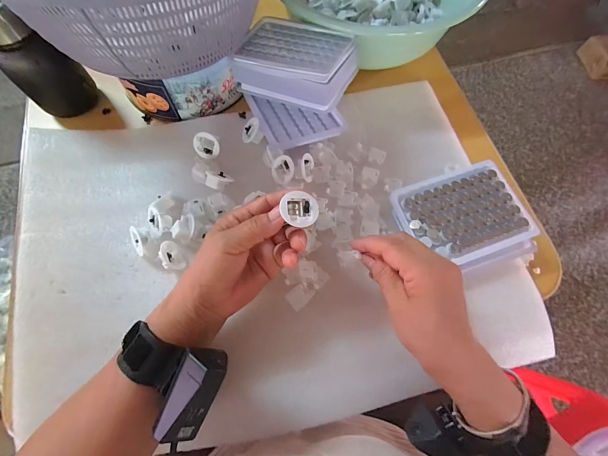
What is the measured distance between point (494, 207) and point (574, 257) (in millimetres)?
1113

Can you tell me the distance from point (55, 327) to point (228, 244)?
0.660 feet

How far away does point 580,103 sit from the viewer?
1399 mm

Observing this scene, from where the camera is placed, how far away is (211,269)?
241 millimetres

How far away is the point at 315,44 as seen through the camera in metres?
0.349

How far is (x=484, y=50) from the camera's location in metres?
1.511

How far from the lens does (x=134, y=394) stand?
23.5 centimetres

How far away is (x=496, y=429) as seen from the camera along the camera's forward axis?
0.221m

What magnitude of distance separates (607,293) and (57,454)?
1504mm

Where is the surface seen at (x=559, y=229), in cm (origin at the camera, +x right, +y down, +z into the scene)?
(98.0, 0.7, 114.8)

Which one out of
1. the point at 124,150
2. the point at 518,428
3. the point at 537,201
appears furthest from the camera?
the point at 537,201

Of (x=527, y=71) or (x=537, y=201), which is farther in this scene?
(x=527, y=71)

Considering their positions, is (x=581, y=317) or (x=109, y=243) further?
(x=581, y=317)

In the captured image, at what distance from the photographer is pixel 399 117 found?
40.3cm

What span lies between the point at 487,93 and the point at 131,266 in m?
1.624

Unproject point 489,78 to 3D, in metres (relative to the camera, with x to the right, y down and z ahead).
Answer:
(0.882, -0.709, 1.423)

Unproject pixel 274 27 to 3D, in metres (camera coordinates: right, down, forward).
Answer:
(-0.037, -0.255, 0.380)

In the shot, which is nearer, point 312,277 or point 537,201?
point 312,277

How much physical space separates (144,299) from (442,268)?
292 mm

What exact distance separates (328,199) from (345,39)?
19.1 cm

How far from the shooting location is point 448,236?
0.314 meters

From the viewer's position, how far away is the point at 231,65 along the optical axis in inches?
14.36

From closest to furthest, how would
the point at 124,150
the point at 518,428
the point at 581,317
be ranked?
the point at 518,428, the point at 124,150, the point at 581,317
